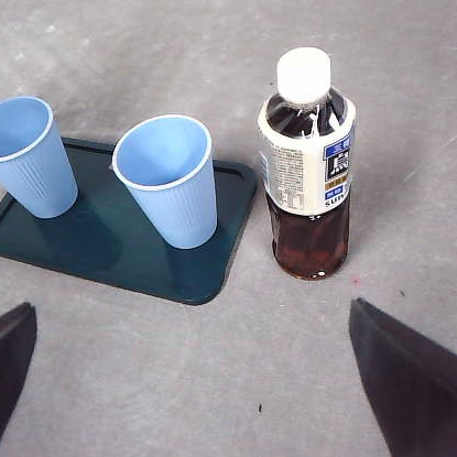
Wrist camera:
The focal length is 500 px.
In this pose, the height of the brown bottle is 8.3 inches.
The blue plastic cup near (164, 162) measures 2.9 inches across.
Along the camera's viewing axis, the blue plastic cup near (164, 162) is 18.1 inches out.
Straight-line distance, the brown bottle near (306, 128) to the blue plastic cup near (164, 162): 7.4 inches.
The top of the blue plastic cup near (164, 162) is 4.2 inches above the table.
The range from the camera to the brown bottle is 11.8 inches.
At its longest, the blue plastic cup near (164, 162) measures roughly 4.6 inches.
